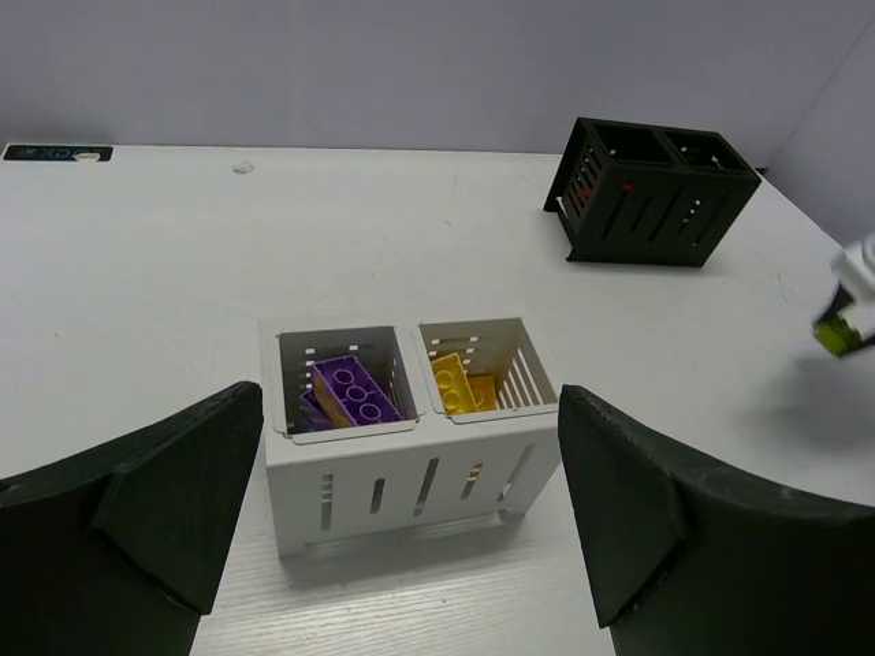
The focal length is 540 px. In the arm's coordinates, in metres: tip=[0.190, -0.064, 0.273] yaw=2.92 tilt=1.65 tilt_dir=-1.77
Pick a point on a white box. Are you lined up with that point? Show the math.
White box: pixel (412, 481)
Where the gripper would land if it went straight down: (345, 647)
Error right in the picture ~ 0.027 m
Error up in the picture ~ 0.071 m
Picture right, in the arm's axes = (cos(yaw), sin(yaw)) = (cos(2.92), sin(2.92)) = (-0.976, 0.220)
Picture up, in the arm's axes = (-sin(yaw), cos(yaw)) = (-0.220, -0.976)
Move = error right * picture right + error up * picture up = 0.027 * (-0.976, 0.220) + 0.071 * (-0.220, -0.976) = (-0.042, -0.063) m
New position = tip + move = (0.190, -0.064) + (-0.042, -0.063) = (0.148, -0.127) m
Length of the move = sqrt((-0.042)**2 + (-0.063)**2) = 0.076 m
Lined up (within 0.02 m)? 0.076 >= 0.02, so no
